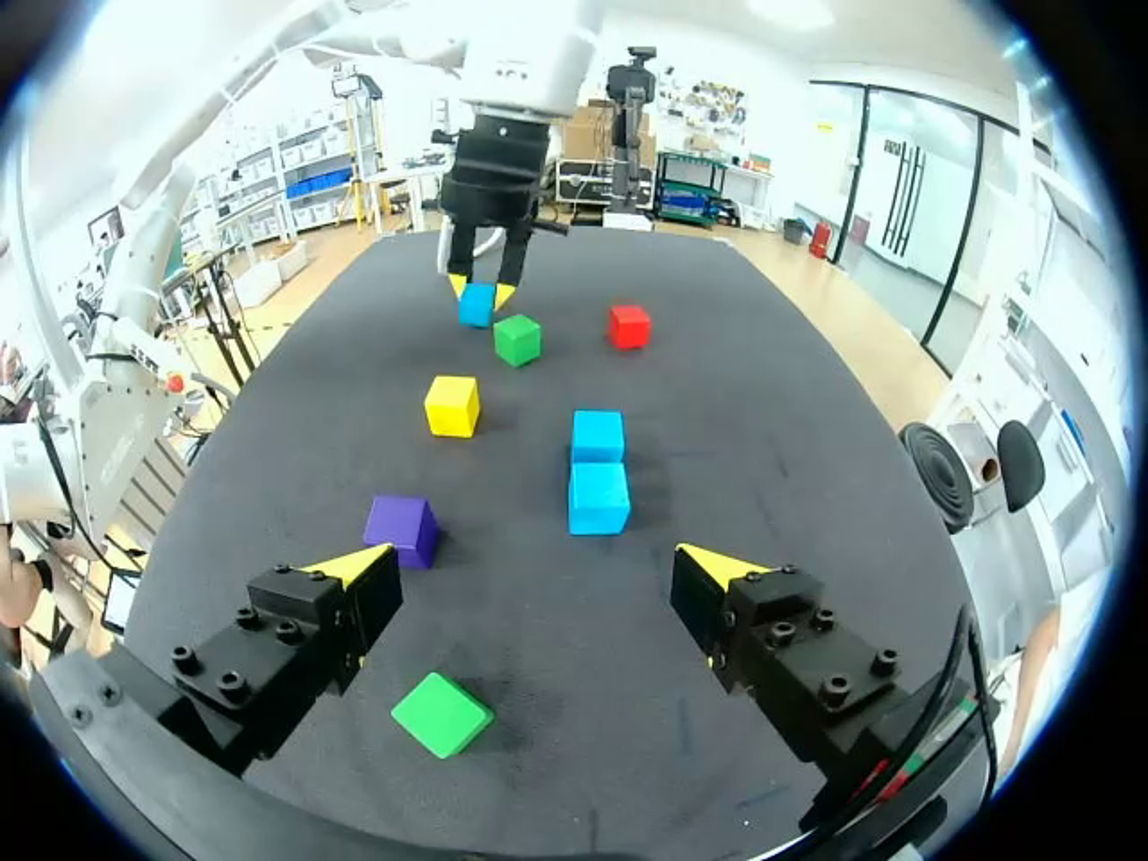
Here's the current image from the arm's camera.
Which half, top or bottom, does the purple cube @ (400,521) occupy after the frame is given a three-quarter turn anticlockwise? top
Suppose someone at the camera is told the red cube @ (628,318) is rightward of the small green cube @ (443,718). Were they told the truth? yes
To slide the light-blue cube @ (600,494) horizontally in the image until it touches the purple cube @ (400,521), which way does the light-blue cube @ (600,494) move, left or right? left
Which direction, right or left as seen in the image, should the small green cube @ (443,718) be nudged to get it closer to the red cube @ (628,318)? right
